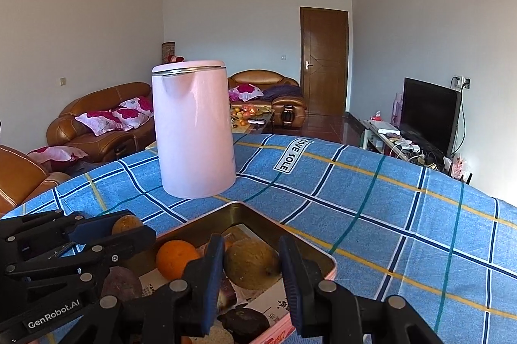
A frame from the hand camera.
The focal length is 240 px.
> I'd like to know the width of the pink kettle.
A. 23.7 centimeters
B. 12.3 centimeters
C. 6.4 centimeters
B.
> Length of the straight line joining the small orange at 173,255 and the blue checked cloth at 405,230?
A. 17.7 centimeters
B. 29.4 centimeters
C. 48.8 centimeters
B.
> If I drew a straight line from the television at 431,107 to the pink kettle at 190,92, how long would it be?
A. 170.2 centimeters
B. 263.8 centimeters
A.
